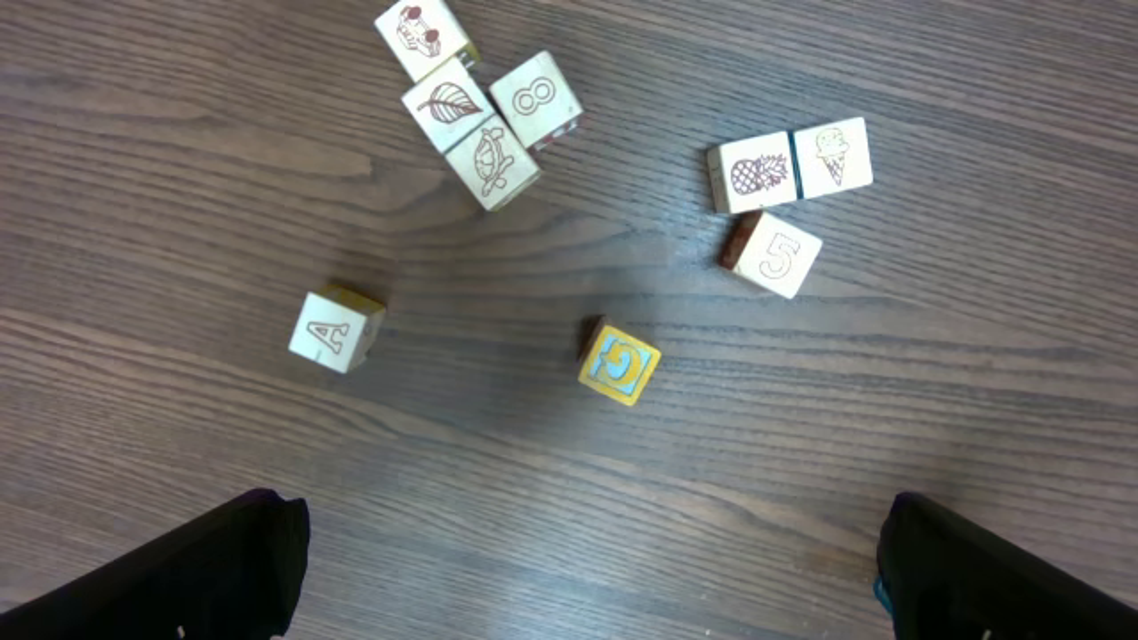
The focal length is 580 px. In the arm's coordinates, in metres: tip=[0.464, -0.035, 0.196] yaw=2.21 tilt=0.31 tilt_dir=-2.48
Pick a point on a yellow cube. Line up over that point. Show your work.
Yellow cube: at (623, 358)
Where the gripper would land: (572, 329)
Offset right in the picture ≈ 0.023 m
Offset up in the picture ≈ -0.008 m
Picture right, in the arm's axes = (cos(yaw), sin(yaw)) = (cos(2.21), sin(2.21)) = (-0.597, 0.803)
Picture up, in the arm's axes = (-sin(yaw), cos(yaw)) = (-0.803, -0.597)
Move = offset right * picture right + offset up * picture up = 0.023 * (-0.597, 0.803) + (-0.008) * (-0.803, -0.597) = (-0.007, 0.023) m
Goal = tip + move = (0.464, -0.035) + (-0.007, 0.023) = (0.457, -0.012) m
Length of the move = sqrt((-0.007)^2 + 0.023^2) = 0.024 m
Already lined up (within 0.02 m)? 0.024 >= 0.02, so no
